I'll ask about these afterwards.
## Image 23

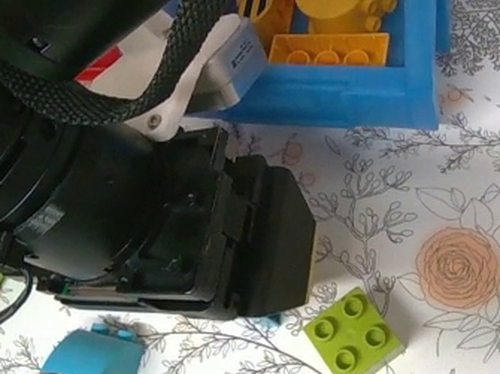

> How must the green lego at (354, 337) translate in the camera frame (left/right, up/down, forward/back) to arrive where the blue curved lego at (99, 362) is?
11.7 centimeters to the left; 1.7 centimeters down; 1.7 centimeters forward
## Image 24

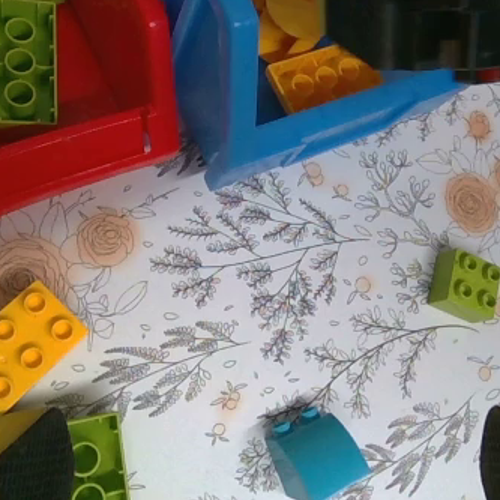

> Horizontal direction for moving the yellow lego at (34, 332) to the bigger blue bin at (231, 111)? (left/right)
right
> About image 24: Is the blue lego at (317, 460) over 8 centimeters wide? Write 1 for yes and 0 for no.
0
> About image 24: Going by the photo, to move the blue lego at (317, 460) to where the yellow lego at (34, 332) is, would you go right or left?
left
